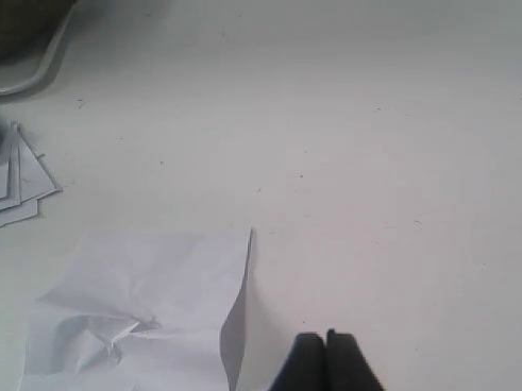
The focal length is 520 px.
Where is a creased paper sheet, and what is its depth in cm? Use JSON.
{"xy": [127, 345], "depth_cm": 26.5}
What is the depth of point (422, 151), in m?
0.392
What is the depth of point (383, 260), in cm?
31.2
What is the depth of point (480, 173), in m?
0.371
